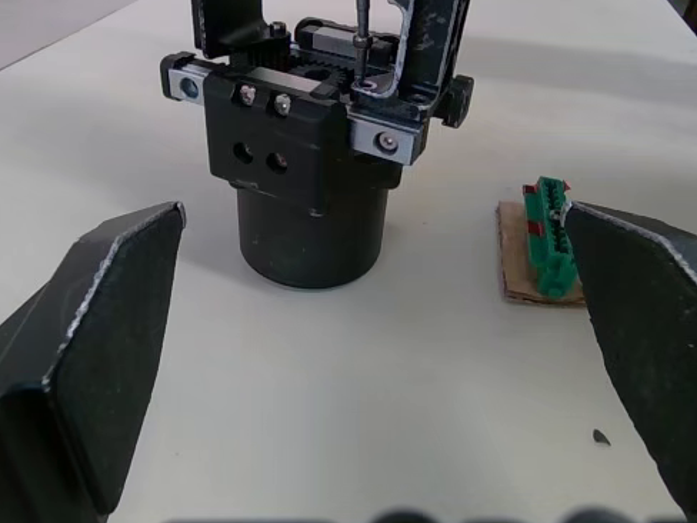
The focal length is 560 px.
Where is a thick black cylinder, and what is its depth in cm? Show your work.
Pixel: (300, 250)
Edge pixels: (240, 238), (382, 238)
Span in the image = 382 - 240 = 142 px
True span ≈ 4.5 cm
Depth = focal length * true span / span in the image = 560 * 4.5 / 142 = 17.7 cm
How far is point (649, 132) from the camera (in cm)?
27.0
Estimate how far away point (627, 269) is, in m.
0.08
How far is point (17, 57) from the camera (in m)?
0.32
